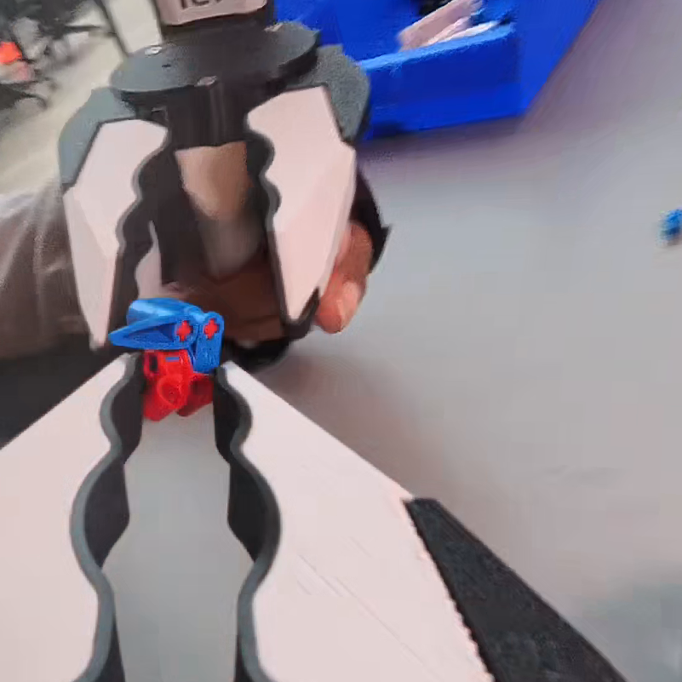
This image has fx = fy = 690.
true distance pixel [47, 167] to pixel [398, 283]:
347.9 cm
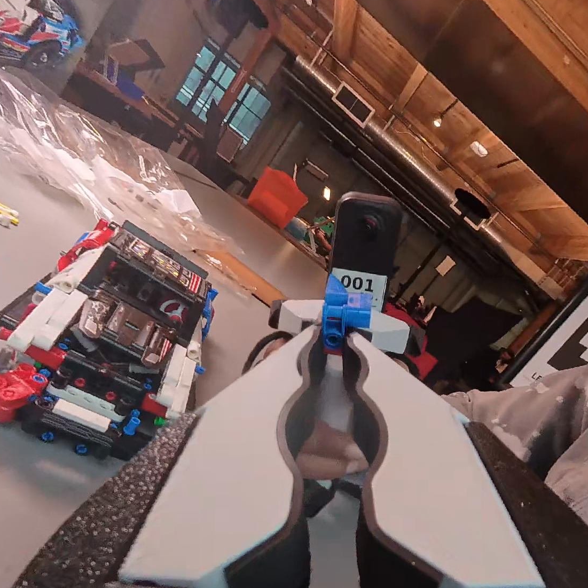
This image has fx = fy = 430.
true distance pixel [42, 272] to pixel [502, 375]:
71.7 cm
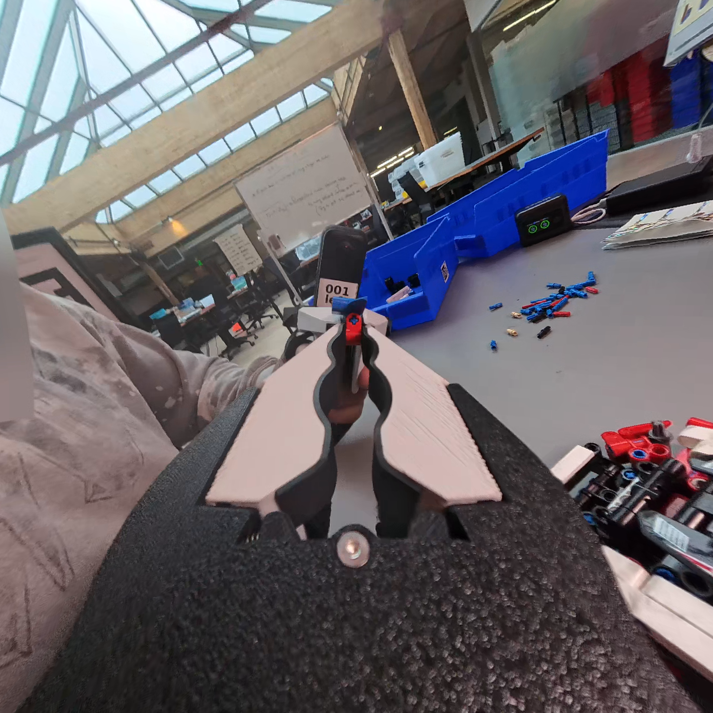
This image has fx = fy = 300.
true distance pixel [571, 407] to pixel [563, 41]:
596.7 cm
